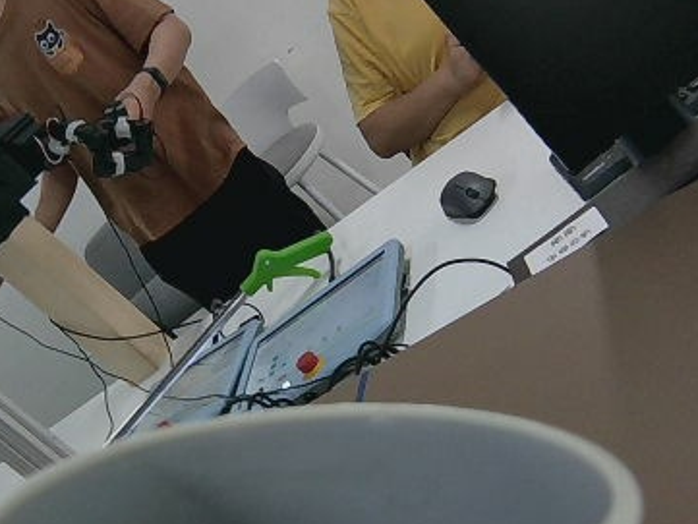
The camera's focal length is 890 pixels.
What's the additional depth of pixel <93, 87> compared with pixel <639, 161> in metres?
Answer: Just about 1.02m.
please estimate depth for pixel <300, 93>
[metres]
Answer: Around 2.50m.
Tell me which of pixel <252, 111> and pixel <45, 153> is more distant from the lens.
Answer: Pixel <252, 111> sits farther back.
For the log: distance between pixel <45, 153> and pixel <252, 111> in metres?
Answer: 1.07m or so.
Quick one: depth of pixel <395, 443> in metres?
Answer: It's roughly 0.15m from the lens.
